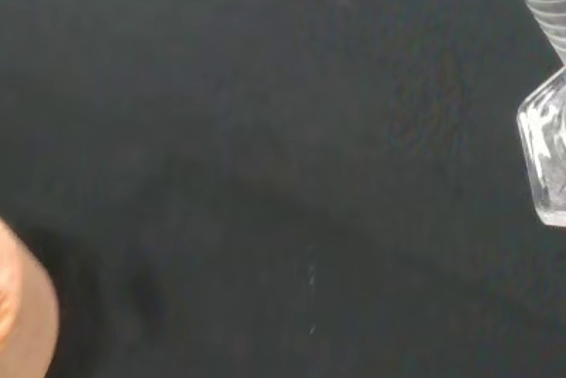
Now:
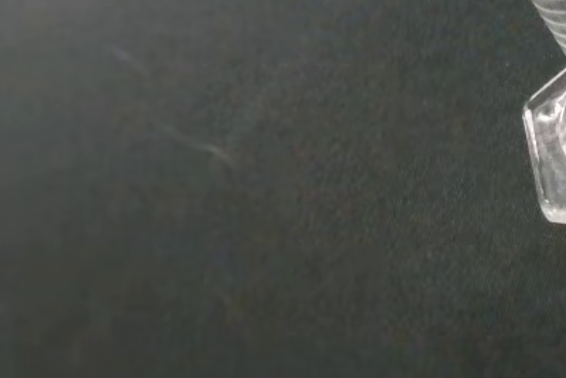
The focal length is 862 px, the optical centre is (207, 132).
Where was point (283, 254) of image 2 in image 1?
[398, 83]
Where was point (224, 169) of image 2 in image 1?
[339, 8]
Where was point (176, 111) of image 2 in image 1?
out of view
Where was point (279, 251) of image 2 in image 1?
[394, 81]
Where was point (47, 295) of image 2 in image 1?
[187, 86]
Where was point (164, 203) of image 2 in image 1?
[287, 28]
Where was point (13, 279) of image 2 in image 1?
[151, 70]
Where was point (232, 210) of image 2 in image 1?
[350, 43]
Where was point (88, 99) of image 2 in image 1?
out of view
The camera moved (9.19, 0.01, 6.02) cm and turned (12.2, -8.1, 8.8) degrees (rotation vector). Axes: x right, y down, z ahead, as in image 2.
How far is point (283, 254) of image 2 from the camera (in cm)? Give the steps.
In image 1: (398, 83)
Lens distortion: small
Corrected for the turn = (398, 83) rotated by (-12.2, 8.1, -8.8) degrees = (537, 229)
Shift in x = 537 - 283 = 254 px
Pixels from centre = 537 - 207 = 330 px
Depth = (focal length · move right - pixels from centre · move ahead) / shift = (862 · 9.19 - 330 · 6.02) / 254 = (7921.78 - 1986.6) / 254 = 5935.18 / 254 = 23.4 cm
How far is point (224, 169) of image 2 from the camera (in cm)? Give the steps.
In image 1: (339, 8)
Lens distortion: small
Corrected for the turn = (339, 8) rotated by (-12.2, 8.1, -8.8) degrees = (458, 162)
Shift in x = 458 - 224 = 234 px
Pixels from centre = 458 - 207 = 251 px
Depth = (focal length · move right - pixels from centre · move ahead) / shift = (862 · 9.19 - 251 · 6.02) / 234 = (7921.78 - 1511.02) / 234 = 6410.76 / 234 = 27.4 cm
